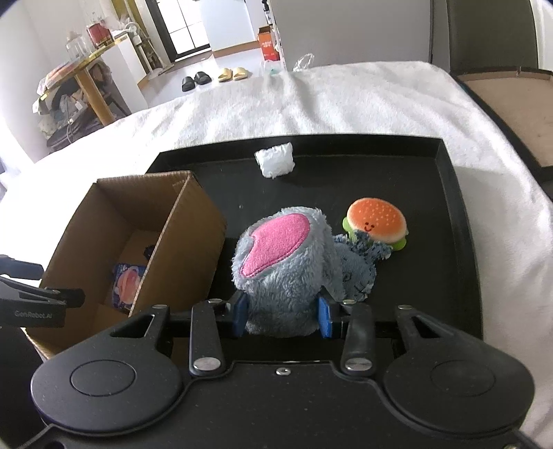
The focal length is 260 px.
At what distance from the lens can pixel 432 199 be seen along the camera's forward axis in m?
0.247

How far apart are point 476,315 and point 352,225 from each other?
13.6 centimetres

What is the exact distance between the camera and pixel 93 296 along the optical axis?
233mm

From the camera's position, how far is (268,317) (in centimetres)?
12.1

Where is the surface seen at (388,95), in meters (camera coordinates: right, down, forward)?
(0.186, -0.236, 0.388)

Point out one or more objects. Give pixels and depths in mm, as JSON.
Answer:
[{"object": "burger plush", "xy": [377, 225], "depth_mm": 212}, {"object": "black tray", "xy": [449, 242], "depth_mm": 216}, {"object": "denim soft toy", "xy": [359, 273], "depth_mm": 206}, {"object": "white crumpled wad", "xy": [275, 160], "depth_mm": 289}, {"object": "grey plush toy", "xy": [287, 256], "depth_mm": 123}]

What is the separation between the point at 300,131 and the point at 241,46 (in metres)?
2.432

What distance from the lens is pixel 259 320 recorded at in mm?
123

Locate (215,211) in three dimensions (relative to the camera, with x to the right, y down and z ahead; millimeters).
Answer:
(-63, -16, 233)

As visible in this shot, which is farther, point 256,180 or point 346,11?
point 346,11

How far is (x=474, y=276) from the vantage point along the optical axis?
0.558 feet

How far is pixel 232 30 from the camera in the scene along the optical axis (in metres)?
1.939

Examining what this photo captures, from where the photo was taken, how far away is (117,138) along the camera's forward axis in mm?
546

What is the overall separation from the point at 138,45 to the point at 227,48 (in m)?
1.107

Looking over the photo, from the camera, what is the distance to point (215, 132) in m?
0.428

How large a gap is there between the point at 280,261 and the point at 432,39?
166.6 cm

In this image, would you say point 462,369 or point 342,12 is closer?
point 462,369

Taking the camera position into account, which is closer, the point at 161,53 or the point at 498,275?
the point at 498,275
